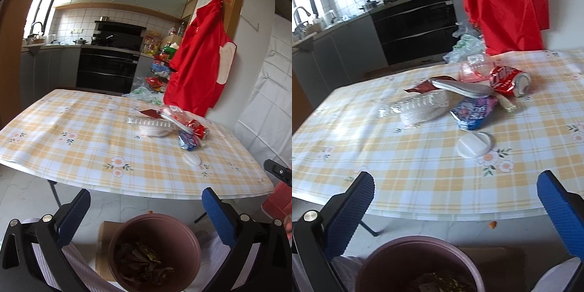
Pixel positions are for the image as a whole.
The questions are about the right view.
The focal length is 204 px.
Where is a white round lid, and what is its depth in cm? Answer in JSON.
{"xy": [475, 144], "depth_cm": 38.6}
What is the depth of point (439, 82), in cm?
51.0
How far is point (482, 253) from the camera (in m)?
0.527
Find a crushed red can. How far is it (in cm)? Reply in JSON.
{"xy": [509, 79], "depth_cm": 51.3}
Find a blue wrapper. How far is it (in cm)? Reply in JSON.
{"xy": [473, 110], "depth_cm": 45.2}
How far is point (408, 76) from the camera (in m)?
0.766
